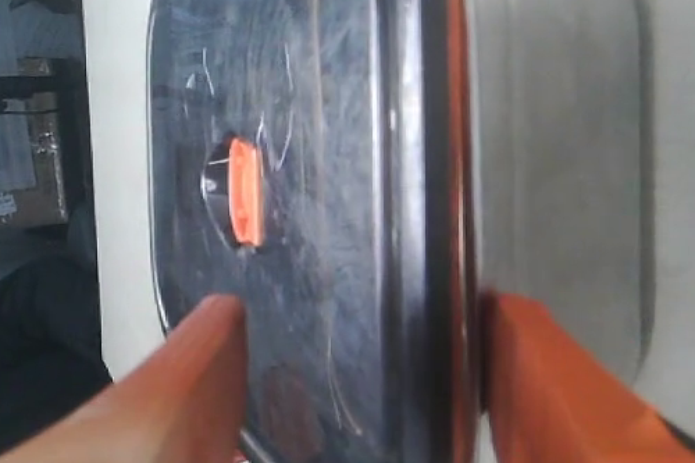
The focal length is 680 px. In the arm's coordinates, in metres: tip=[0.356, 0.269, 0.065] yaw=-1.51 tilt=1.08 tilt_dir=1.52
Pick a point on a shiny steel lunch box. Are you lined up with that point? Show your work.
Shiny steel lunch box: pixel (551, 110)
Spot straight below the gripper: (383, 343)
Gap right in the picture ≈ -0.010 m (as if seen from straight overhead; perspective puts the point's pixel right of the landing spot)
Gap up in the picture ≈ 0.037 m
Picture right, in the arm's axes = (cos(yaw), sin(yaw)) = (cos(-1.51), sin(-1.51)) = (0.061, -0.998)
Picture up, in the arm's axes = (-sin(yaw), cos(yaw)) = (0.998, 0.061)
Move = gap right × picture right + gap up × picture up = -0.010 × (0.061, -0.998) + 0.037 × (0.998, 0.061) = (0.036, 0.012) m
New position = tip + move = (0.356, 0.269) + (0.036, 0.012) = (0.392, 0.281) m
Length of the move = √(0.036² + 0.012²) = 0.038 m
Lined up (within 0.02 m)? 0.038 ≥ 0.02, so no
